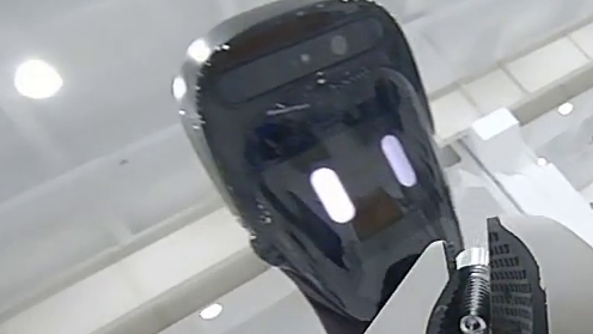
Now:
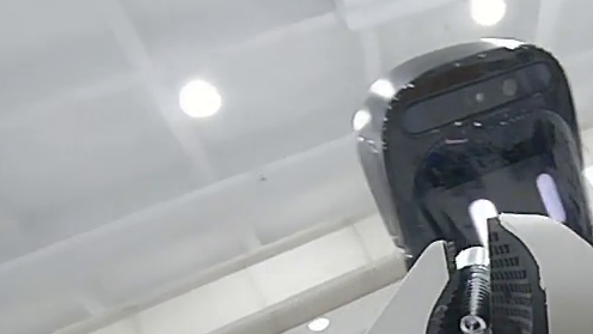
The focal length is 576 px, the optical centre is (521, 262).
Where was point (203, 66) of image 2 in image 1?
[37, 42]
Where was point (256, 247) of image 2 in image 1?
[126, 238]
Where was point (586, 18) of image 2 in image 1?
out of view
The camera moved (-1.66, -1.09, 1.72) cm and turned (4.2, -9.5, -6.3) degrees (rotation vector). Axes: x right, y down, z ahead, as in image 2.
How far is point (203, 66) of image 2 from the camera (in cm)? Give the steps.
Same point in image 1: (37, 42)
Lens distortion: too large to triangulate
Depth ≈ 353.6 cm
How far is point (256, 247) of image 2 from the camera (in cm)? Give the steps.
Same point in image 1: (126, 238)
Lens distortion: small
With the camera's turn undone = (126, 238) rotated by (-4.2, 9.5, 6.3) degrees = (256, 246)
Parallax in y = 246 - 247 = -1 px, too small to triangulate
Depth ≈ 488.8 cm
